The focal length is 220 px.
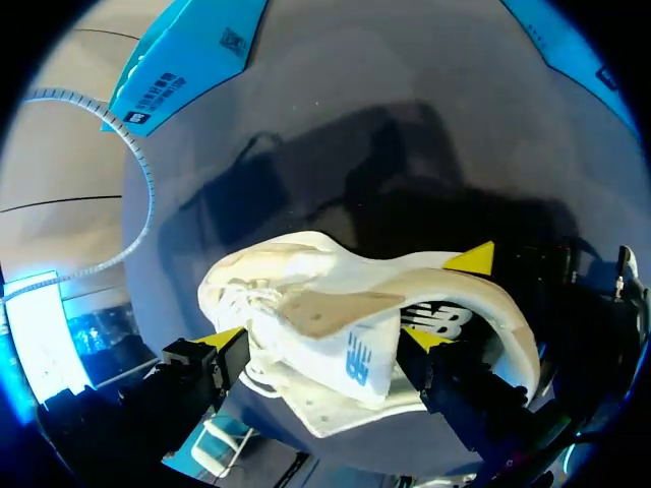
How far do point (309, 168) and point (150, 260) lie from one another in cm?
42.9

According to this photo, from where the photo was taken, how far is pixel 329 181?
0.19m

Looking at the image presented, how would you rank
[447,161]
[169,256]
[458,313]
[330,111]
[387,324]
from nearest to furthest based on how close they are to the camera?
[387,324], [458,313], [447,161], [330,111], [169,256]

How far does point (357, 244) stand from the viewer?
0.19 m

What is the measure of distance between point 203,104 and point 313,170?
0.808 feet

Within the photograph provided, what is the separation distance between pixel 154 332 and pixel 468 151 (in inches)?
29.60

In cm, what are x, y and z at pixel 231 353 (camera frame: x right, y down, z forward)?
(-4.1, 4.6, 8.1)

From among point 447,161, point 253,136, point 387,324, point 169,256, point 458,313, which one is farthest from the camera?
point 169,256

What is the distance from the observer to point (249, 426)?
1.042 ft

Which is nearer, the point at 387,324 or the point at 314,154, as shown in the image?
the point at 387,324

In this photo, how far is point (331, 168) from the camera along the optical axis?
7.35 inches

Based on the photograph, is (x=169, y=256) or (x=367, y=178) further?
(x=169, y=256)

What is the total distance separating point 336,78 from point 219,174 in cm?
18.2

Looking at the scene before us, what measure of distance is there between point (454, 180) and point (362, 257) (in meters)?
0.10

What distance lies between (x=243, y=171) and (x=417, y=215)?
191 mm

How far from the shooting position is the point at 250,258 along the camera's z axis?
0.17 meters

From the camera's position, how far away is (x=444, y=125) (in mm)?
142

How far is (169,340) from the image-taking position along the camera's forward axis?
39.1 cm

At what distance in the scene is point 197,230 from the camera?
272mm

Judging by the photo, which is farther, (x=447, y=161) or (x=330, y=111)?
(x=330, y=111)

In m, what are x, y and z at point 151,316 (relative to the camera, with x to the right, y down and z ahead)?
(-0.470, 0.184, 0.424)

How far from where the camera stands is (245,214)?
232mm

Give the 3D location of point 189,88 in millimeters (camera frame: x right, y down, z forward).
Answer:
(-213, -255, 219)
